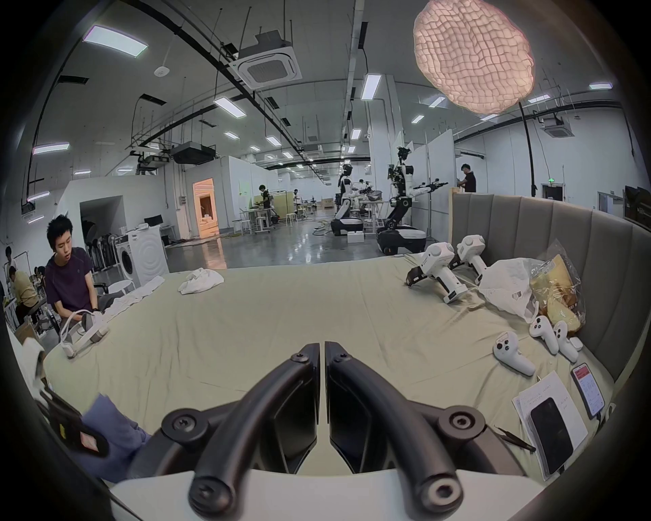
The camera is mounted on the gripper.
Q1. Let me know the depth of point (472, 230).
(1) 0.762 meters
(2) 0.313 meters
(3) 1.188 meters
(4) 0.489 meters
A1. 1

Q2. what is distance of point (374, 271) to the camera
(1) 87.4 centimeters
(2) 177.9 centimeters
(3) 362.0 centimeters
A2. 1

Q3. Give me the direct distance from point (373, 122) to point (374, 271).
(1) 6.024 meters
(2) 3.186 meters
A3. 1

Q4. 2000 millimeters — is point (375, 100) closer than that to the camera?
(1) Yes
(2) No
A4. 2

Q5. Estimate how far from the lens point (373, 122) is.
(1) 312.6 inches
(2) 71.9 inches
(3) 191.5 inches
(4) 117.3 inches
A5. 3

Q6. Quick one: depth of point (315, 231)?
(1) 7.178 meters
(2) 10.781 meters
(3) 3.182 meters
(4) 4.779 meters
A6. 4

